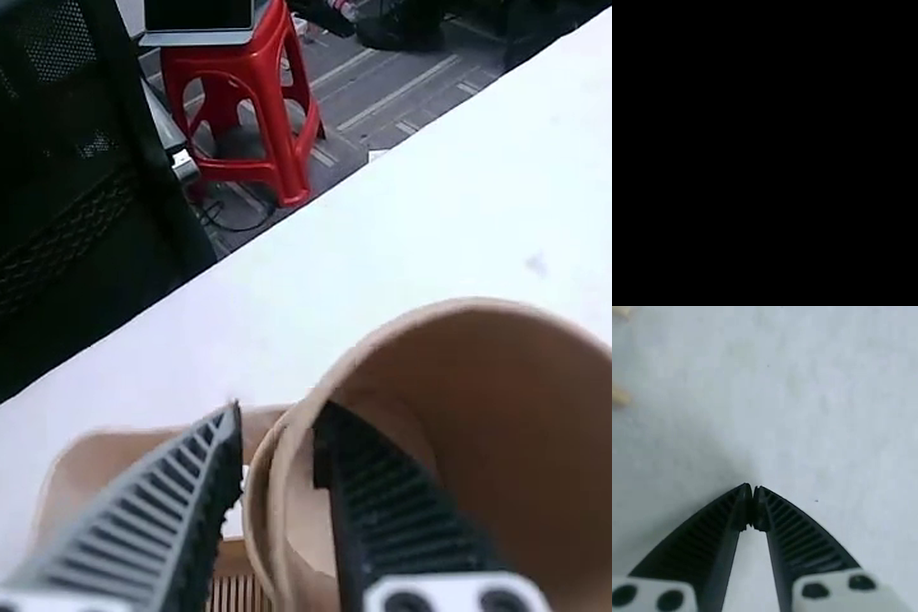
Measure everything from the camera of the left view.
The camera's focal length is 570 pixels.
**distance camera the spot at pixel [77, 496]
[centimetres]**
20.3 cm

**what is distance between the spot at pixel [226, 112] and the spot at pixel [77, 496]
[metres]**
1.532 m

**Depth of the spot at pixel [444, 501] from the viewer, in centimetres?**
9.8 cm

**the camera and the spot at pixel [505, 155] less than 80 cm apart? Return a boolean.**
True

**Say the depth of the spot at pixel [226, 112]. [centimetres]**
160.2 cm

